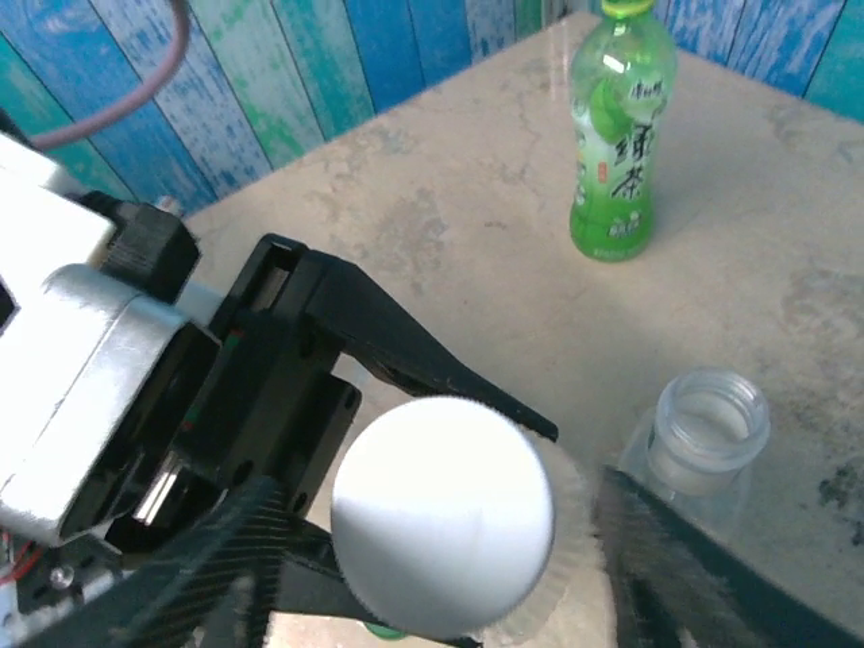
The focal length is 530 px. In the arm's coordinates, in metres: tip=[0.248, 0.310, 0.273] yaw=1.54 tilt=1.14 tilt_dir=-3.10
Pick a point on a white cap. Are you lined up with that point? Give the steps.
White cap: pixel (443, 515)
Spot straight below the gripper: (440, 501)
Error right in the picture ≈ 0.002 m
Error up in the picture ≈ -0.004 m
Picture right, in the arm's axes = (cos(yaw), sin(yaw)) = (cos(1.54), sin(1.54)) = (0.031, 1.000)
Picture up, in the arm's axes = (-sin(yaw), cos(yaw)) = (-1.000, 0.031)
Move = error right · picture right + error up · picture up = 0.002 · (0.031, 1.000) + (-0.004) · (-1.000, 0.031) = (0.004, 0.002) m
New position = tip + move = (0.248, 0.310) + (0.004, 0.002) = (0.252, 0.312) m
Distance to move = √(0.004² + 0.002²) = 0.004 m
Lined up (within 0.02 m)? 0.004 < 0.02, so yes
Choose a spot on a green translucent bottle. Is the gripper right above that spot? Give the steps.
Green translucent bottle: pixel (623, 135)
Spot straight below the gripper: (440, 501)
Error right in the picture ≈ 0.104 m
Error up in the picture ≈ 0.281 m
Picture right, in the arm's axes = (cos(yaw), sin(yaw)) = (cos(1.54), sin(1.54)) = (0.031, 1.000)
Picture up, in the arm's axes = (-sin(yaw), cos(yaw)) = (-1.000, 0.031)
Move = error right · picture right + error up · picture up = 0.104 · (0.031, 1.000) + 0.281 · (-1.000, 0.031) = (-0.278, 0.113) m
New position = tip + move = (0.248, 0.310) + (-0.278, 0.113) = (-0.030, 0.423) m
Distance to move = √((-0.278)² + 0.113²) = 0.300 m
Lined up (within 0.02 m)? 0.300 ≥ 0.02, so no
